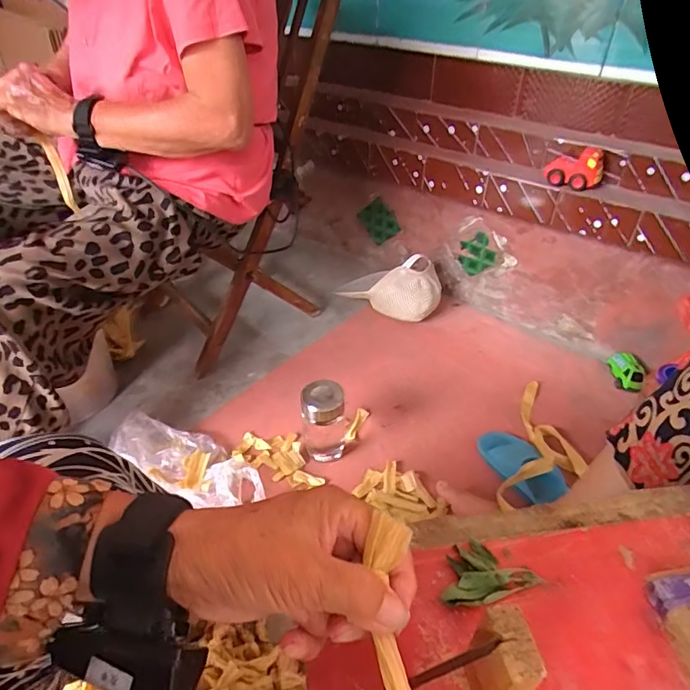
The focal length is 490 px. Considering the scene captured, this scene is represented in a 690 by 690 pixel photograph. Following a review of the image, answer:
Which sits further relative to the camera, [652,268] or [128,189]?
[652,268]

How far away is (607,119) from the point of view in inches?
38.25

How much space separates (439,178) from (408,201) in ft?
0.515

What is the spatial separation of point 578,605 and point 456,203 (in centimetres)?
100.2

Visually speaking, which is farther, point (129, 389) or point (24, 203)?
point (129, 389)

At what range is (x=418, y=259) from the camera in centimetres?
121.9

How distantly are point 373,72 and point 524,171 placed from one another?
42.0cm

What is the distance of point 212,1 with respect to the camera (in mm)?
612

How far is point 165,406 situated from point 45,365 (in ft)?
1.181

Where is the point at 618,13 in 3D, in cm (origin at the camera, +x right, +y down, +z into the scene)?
(47.7, -58.0, 86.2)

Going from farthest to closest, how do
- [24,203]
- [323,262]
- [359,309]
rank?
[323,262]
[359,309]
[24,203]

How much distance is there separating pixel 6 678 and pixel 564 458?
84.1cm

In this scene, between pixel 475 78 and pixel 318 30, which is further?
pixel 475 78

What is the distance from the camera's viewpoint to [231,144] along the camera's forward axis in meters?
0.702

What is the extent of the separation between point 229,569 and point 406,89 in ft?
3.965

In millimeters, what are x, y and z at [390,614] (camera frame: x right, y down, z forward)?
(21, 127, 232)

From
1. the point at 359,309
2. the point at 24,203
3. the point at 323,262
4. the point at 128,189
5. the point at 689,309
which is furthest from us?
the point at 323,262

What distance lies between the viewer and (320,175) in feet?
4.378

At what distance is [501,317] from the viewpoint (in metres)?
1.247

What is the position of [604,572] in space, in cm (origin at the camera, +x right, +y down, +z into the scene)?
(17.3, 15.2, 32.9)

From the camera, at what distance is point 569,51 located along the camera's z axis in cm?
93.8

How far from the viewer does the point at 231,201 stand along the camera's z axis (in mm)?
808

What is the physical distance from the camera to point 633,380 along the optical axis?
1037mm
